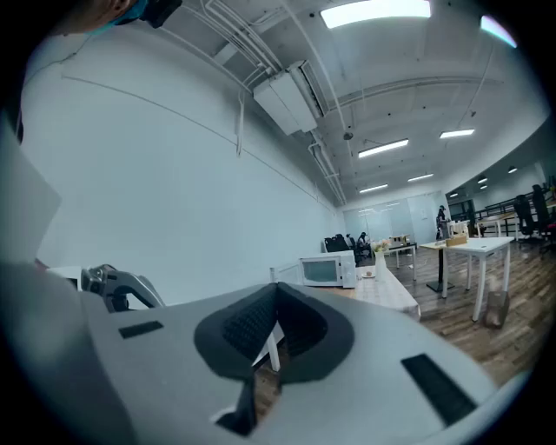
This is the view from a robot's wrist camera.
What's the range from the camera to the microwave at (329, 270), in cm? 96.5 centimetres.
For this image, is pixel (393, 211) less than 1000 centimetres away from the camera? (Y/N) Y.
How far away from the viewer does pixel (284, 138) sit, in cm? 229.1 centimetres.
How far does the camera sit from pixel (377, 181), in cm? 474.7 centimetres.
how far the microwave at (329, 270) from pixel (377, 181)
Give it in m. 5.825 metres.
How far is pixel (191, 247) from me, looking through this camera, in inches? 27.9 inches.
